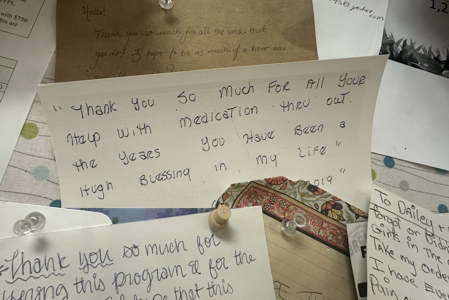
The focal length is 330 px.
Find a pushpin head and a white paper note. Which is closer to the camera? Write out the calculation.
Pushpin head: pixel (29, 223), depth: about 13.0 cm
White paper note: pixel (213, 131), depth: about 15.4 cm
Comparison: 13.0 < 15.4
Closer to the camera: pushpin head
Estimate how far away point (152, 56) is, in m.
0.157
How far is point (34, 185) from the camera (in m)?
0.138
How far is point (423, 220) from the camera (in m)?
0.161
